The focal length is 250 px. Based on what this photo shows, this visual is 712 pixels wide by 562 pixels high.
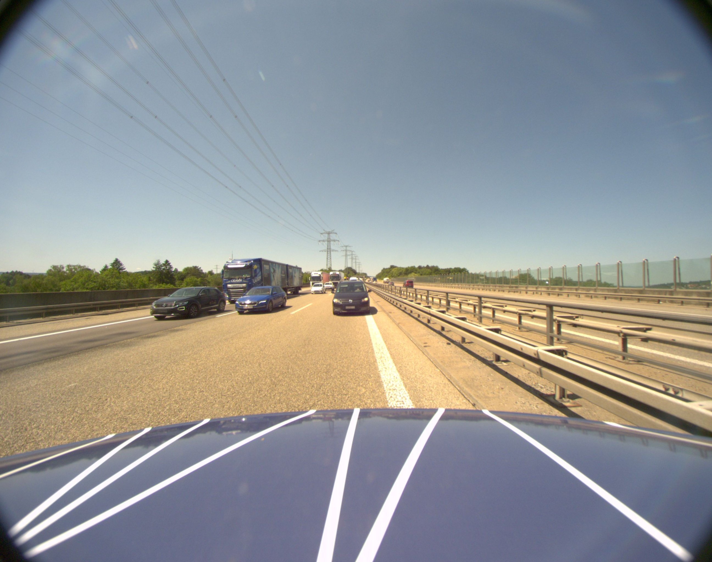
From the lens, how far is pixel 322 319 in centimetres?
1154

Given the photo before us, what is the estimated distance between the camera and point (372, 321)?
34.1ft

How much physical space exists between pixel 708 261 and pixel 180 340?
3094 centimetres

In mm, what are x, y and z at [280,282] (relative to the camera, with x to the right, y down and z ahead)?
(-8505, -132, 27562)

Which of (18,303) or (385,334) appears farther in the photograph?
(18,303)

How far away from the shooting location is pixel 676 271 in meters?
18.6

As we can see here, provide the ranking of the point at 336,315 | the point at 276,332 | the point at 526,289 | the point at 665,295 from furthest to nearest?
the point at 526,289 > the point at 665,295 > the point at 336,315 > the point at 276,332

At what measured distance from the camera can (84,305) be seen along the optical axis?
46.9ft

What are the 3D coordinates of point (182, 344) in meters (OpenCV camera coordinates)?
(-5.09, 1.77, 7.28)

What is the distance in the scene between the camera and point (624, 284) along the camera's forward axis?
73.5 ft

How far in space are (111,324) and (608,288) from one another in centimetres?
3750

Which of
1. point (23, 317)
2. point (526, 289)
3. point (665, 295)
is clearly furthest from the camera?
point (526, 289)

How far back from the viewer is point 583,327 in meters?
5.29

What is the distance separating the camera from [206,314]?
48.3ft

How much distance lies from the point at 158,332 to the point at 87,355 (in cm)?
288

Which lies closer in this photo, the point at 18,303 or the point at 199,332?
the point at 199,332

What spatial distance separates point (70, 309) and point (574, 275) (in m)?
42.5

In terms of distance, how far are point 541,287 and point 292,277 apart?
32312 millimetres

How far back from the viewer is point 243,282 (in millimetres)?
20332

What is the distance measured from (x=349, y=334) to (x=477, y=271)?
1939 inches

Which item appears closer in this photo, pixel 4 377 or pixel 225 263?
pixel 4 377

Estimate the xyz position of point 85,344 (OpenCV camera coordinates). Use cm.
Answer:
(-828, 185, 761)

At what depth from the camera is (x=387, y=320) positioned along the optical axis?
416 inches
